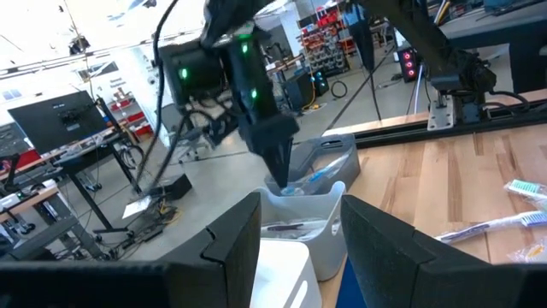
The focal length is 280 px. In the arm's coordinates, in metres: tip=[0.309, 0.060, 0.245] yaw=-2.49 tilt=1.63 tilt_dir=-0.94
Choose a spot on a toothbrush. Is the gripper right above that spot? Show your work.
Toothbrush: pixel (528, 218)
Going straight down, the gripper lands: below the picture
Error right in the picture ≈ 0.247 m
Error up in the picture ≈ 0.204 m
Picture right, in the arm's axes = (cos(yaw), sin(yaw)) = (cos(-2.49), sin(-2.49)) = (-0.795, -0.606)
Picture up, in the arm's axes = (-sin(yaw), cos(yaw)) = (0.606, -0.795)
Move = error right × picture right + error up × picture up = 0.247 × (-0.795, -0.606) + 0.204 × (0.606, -0.795) = (-0.073, -0.312) m
Goal = tip + move = (0.309, 0.060) + (-0.073, -0.312) = (0.236, -0.252) m
Distance to move = √((-0.073)² + (-0.312)²) = 0.320 m
Lined up (within 0.02 m)? 0.320 ≥ 0.02, so no
